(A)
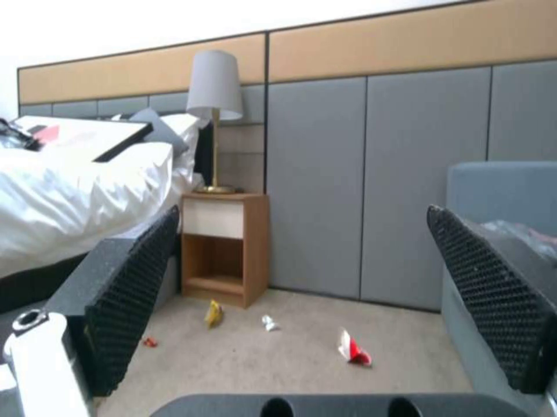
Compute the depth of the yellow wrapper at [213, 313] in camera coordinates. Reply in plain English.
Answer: Its depth is about 1.30 m.
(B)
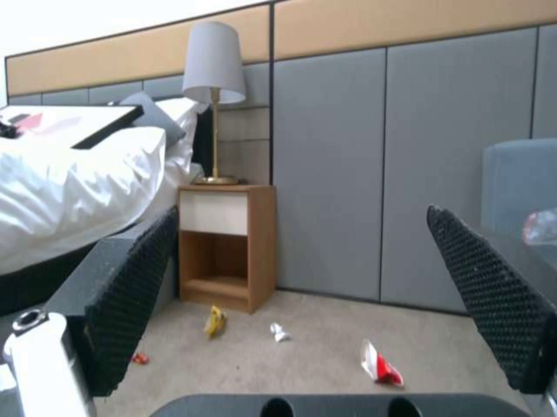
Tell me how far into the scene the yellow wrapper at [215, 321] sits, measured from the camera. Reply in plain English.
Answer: That's 1.15 m.
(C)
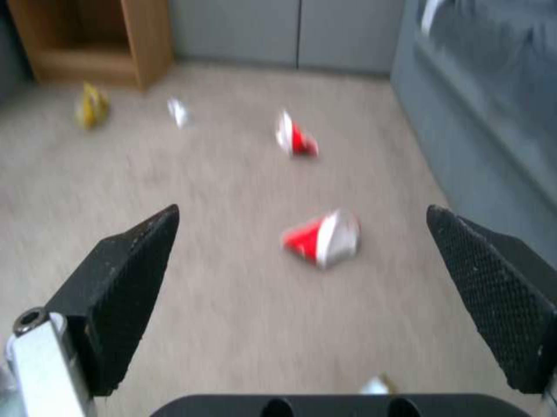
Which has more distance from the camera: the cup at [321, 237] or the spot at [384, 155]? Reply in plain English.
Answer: Looks like the spot at [384, 155].
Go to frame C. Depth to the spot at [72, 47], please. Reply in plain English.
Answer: Roughly 1.12 m.
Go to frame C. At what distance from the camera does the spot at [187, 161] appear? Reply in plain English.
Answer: Maybe 0.76 m.
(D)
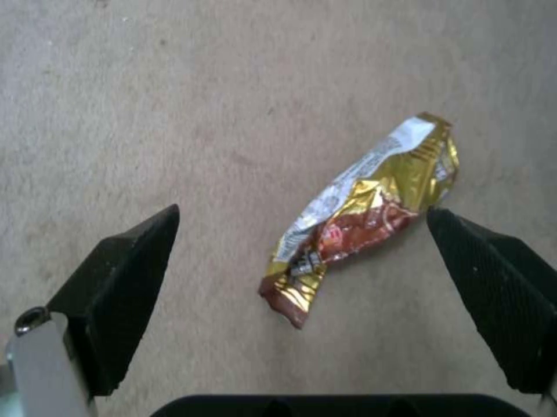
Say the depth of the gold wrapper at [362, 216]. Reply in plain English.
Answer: It's 0.25 m away.
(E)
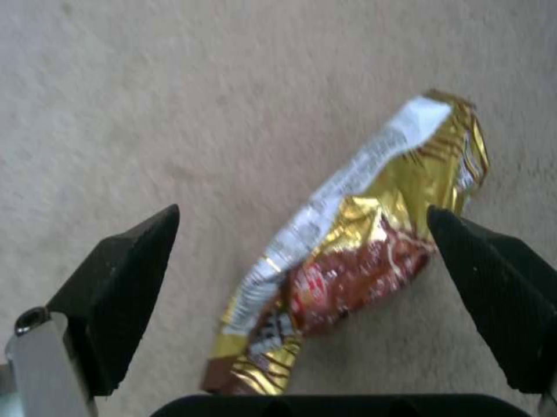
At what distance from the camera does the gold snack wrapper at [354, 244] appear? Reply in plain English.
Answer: About 0.16 m from the camera.
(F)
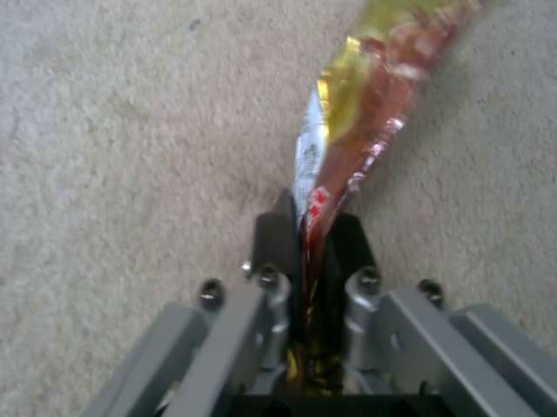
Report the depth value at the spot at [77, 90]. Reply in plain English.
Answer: 0.15 m from the camera.
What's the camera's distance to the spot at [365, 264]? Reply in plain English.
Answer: It's 0.10 m away.
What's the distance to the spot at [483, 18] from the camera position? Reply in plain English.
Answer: I'd estimate 0.19 m.
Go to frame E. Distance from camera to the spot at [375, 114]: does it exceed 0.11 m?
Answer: yes
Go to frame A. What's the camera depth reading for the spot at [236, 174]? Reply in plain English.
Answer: It's about 1.79 m away.
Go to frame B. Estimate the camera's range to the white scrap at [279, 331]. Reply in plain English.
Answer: Close to 1.13 m.
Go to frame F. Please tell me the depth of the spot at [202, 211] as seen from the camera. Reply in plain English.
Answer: Somewhere near 0.14 m.
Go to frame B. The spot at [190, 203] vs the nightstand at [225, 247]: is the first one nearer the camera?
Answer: yes
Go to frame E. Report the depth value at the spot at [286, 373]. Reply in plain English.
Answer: About 0.16 m.
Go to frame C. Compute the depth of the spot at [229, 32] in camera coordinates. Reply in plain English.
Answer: 1.22 m or so.
